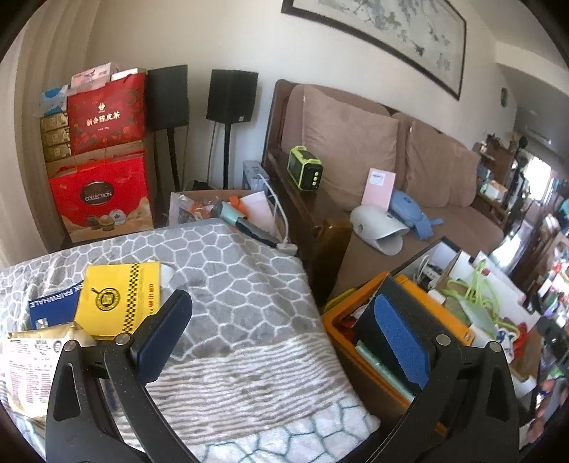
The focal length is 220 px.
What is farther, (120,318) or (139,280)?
(139,280)

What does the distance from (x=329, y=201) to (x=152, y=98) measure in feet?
2.133

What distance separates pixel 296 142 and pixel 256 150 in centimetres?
27.3

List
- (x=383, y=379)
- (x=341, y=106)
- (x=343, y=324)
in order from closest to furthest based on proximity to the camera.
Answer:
(x=383, y=379)
(x=343, y=324)
(x=341, y=106)

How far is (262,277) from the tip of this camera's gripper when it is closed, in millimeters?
166

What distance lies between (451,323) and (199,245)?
36.2 cm

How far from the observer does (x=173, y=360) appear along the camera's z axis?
17.1 centimetres

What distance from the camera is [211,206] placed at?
66.9cm

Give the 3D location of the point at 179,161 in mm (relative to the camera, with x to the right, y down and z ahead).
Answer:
(-483, -313, 910)

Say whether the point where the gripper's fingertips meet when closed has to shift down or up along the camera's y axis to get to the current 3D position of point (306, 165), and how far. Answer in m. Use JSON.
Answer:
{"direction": "up", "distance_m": 0.197}

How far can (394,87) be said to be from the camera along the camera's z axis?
1.045 metres

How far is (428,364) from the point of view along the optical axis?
0.171 ft

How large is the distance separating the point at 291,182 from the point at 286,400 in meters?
0.561

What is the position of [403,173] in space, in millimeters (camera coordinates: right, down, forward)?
(676, -314, 1075)

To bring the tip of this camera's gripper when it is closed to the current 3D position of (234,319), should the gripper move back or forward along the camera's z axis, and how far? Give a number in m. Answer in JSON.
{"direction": "forward", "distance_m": 0.098}

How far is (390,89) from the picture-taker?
104.7 cm

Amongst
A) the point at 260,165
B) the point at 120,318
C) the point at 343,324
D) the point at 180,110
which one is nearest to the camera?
the point at 120,318

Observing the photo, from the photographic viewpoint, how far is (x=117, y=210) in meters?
0.511

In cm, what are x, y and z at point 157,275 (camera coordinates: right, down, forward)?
(-16.6, 6.1, 25.3)

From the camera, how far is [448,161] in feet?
3.696

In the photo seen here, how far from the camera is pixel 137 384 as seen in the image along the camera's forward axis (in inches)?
1.61

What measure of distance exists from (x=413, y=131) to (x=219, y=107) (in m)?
1.022

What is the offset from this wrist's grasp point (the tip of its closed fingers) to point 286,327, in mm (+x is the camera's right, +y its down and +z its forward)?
(4, 75, 98)

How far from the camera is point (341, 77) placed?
94.3cm

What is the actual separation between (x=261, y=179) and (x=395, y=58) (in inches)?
46.29

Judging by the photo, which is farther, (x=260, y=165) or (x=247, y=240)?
(x=260, y=165)

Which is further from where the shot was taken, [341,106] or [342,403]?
[341,106]
